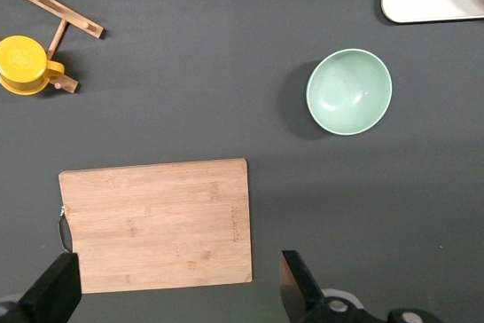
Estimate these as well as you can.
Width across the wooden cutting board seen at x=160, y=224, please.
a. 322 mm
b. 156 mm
a.
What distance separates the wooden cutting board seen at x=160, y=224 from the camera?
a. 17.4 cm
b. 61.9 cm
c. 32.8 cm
b.
